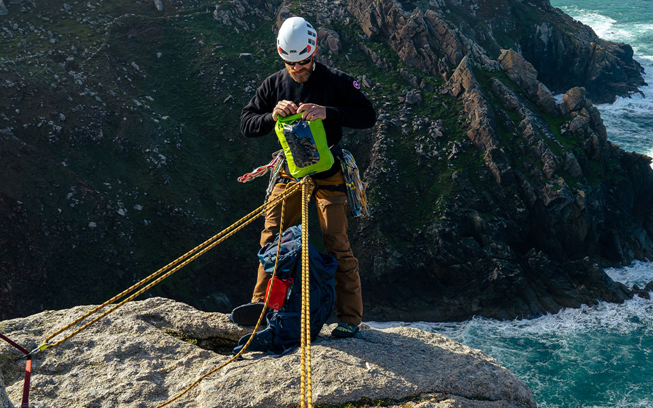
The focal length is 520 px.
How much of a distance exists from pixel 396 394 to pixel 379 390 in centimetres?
19

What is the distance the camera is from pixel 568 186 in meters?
27.4

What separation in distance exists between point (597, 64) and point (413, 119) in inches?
1103

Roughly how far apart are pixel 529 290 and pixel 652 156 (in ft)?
69.5

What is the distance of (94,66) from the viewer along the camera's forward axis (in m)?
26.8

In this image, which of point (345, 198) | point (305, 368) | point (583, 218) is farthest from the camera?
point (583, 218)

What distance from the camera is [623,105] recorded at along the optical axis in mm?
47500

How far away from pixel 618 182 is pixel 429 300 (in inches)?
571

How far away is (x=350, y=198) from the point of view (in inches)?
274

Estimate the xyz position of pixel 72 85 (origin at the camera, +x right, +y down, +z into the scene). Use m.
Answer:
(-12.33, -5.76, 25.34)

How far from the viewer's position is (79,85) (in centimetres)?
2553

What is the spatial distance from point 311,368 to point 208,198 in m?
20.3

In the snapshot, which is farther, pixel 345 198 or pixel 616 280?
pixel 616 280

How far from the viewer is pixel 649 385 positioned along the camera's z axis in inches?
842

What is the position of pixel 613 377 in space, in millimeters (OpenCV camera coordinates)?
(12045, 7273, 21938)

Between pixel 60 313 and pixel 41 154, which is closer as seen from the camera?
pixel 60 313

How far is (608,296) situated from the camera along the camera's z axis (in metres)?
26.0

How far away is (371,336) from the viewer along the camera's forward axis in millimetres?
6766

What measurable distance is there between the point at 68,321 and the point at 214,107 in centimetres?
2348

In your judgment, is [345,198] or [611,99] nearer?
[345,198]

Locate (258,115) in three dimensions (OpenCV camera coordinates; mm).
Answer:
(-902, -1183, 6961)

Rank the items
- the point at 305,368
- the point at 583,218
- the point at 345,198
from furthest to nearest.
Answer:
the point at 583,218 → the point at 345,198 → the point at 305,368

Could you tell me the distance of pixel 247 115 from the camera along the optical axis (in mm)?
7086
